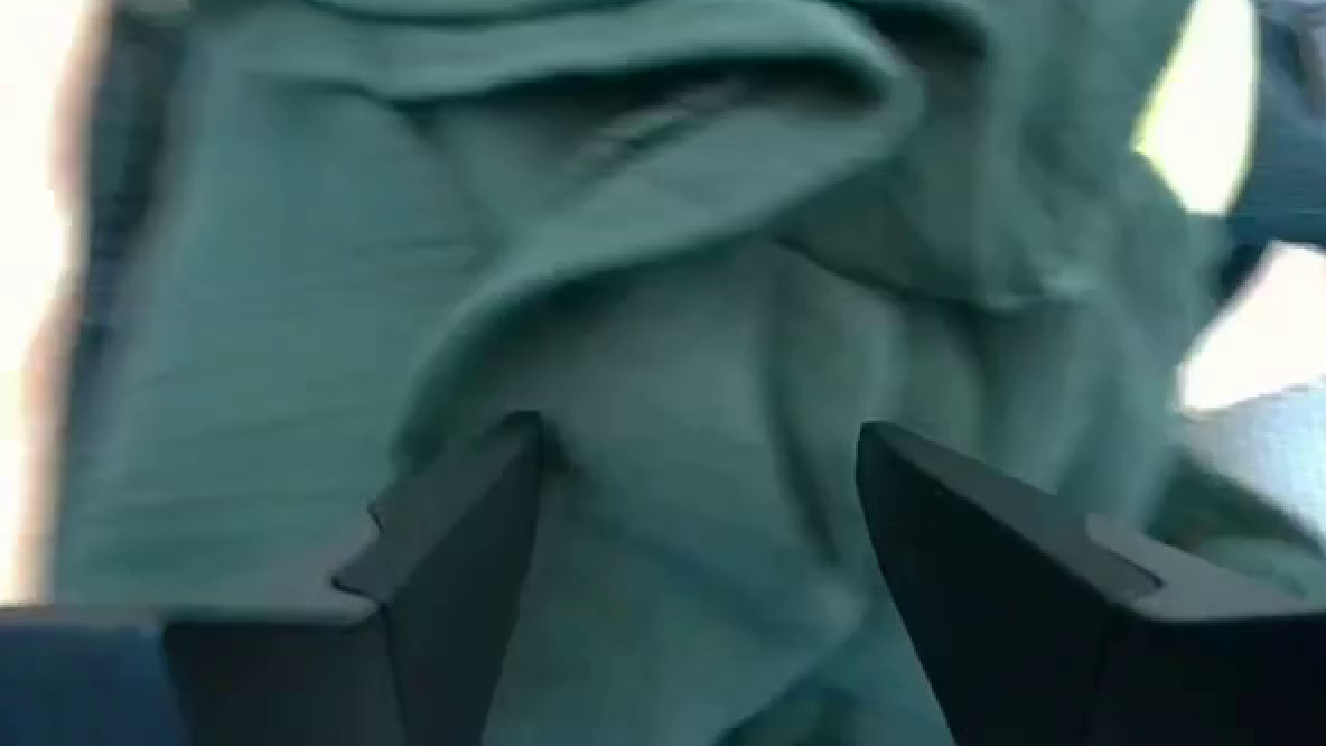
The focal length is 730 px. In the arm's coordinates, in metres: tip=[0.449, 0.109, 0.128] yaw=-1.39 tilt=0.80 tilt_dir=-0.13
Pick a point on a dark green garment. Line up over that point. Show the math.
Dark green garment: at (693, 343)
Spot straight below the gripper: (693, 469)
Gap right in the image ≈ -0.002 m
Gap up in the image ≈ 0.017 m
Image right, in the arm's axes = (cos(yaw), sin(yaw)) = (cos(-1.39), sin(-1.39)) = (0.180, -0.984)
Image up, in the arm's axes = (-sin(yaw), cos(yaw)) = (0.984, 0.180)
Move = gap right × image right + gap up × image up = -0.002 × (0.180, -0.984) + 0.017 × (0.984, 0.180) = (0.016, 0.005) m
Goal = tip + move = (0.449, 0.109) + (0.016, 0.005) = (0.465, 0.114) m
Distance to move = √(0.016² + 0.005²) = 0.017 m
Lined up before moving (within 0.02 m)? 0.017 < 0.02, so yes
